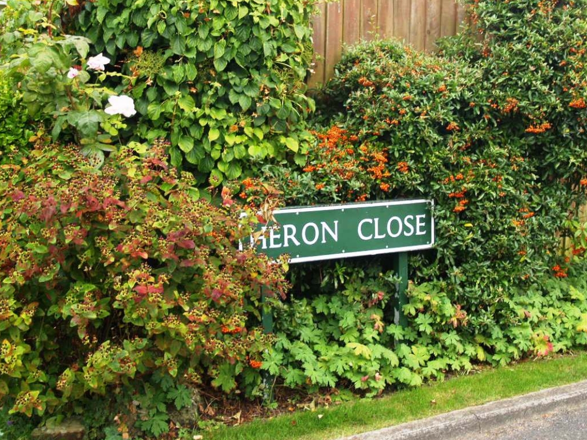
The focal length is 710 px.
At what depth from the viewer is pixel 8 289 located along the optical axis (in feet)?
11.4

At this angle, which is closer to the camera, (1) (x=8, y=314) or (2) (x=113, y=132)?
(1) (x=8, y=314)

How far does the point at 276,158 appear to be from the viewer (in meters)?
4.75

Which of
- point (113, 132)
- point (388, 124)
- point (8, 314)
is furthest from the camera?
point (388, 124)

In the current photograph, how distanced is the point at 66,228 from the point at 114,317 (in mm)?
742

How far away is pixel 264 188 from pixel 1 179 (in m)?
1.48

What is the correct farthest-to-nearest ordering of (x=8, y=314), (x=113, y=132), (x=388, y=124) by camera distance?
(x=388, y=124)
(x=113, y=132)
(x=8, y=314)

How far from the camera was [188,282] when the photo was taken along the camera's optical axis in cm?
382

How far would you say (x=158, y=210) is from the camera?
3689mm

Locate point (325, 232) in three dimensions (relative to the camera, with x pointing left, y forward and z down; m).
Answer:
(-0.21, 4.64, 0.08)

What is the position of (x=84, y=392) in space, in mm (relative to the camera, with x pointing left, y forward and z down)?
(1159, 3976, 959)

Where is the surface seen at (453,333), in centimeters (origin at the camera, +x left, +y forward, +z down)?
(-114, 507, 81)

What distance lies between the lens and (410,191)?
5022mm

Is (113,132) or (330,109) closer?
(113,132)

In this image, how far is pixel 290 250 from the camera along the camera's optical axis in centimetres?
454

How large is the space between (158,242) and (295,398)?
163cm

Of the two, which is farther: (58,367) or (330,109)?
(330,109)

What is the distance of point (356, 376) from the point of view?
4628 mm

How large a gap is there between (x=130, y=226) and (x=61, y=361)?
0.95 meters

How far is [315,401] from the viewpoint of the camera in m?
4.55

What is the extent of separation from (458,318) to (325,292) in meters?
0.95

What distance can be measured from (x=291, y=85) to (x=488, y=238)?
1770 millimetres

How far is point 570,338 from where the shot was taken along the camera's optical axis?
5.46 m
